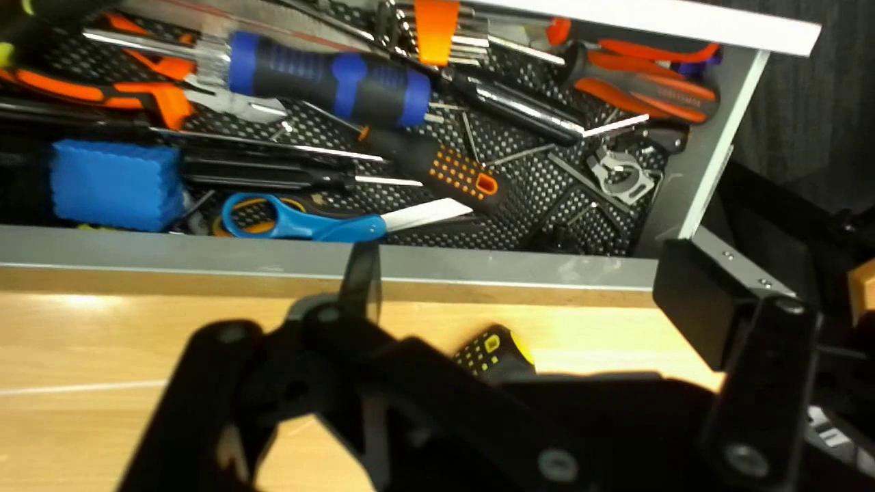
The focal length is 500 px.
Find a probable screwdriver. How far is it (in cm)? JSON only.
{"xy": [357, 84], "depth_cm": 28.8}
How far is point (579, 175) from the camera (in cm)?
36.9
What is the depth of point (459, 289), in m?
0.314
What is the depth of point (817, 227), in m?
0.658
